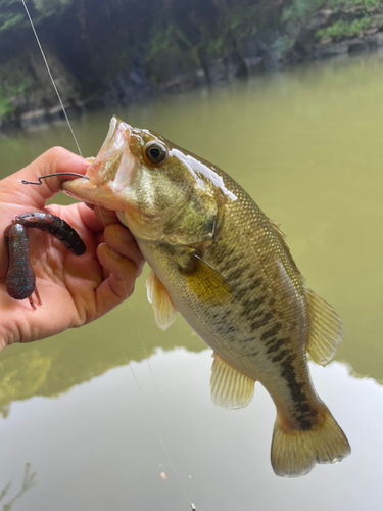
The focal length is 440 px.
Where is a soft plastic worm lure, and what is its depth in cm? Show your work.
Position in the image: (21, 250)
Opposite edges: (8, 293), (54, 215)
Apparent span = √((54 - 8)² + (293 - 215)²) = 91 px
Actual span ≈ 5.1 cm
Distance from the camera = focal length × actual span / apparent span = 440 × 5.1 / 91 = 24.7 cm
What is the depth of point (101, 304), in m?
0.32
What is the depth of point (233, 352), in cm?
27.0
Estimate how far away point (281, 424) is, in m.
0.29
